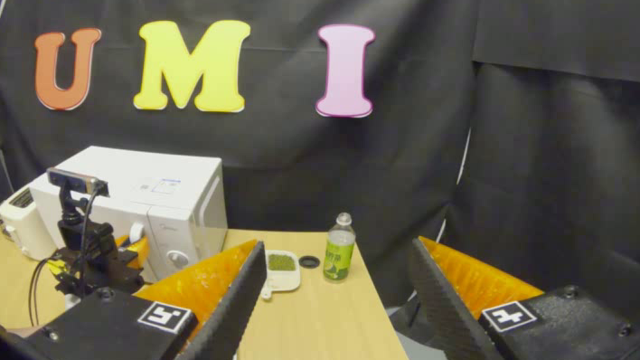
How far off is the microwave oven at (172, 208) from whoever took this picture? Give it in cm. ~48.4 centimeters.
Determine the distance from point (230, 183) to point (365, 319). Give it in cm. ~61.7 centimeters.
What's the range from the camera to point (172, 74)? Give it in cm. ~74.9 centimeters.
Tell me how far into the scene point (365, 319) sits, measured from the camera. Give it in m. ~0.549 meters.
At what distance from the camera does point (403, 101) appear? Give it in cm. ~87.6 centimeters.
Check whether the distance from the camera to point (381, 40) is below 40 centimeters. No.
